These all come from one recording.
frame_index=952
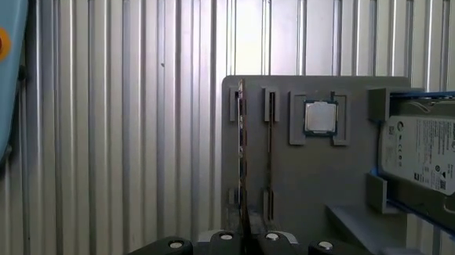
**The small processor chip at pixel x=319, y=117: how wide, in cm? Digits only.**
3.3

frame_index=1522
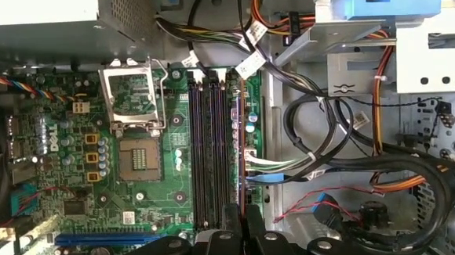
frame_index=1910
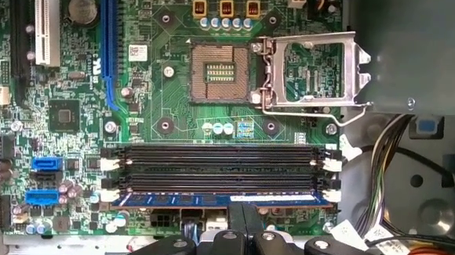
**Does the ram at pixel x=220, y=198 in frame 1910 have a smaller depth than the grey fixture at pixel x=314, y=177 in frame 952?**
yes

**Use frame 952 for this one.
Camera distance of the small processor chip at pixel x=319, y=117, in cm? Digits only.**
32.6

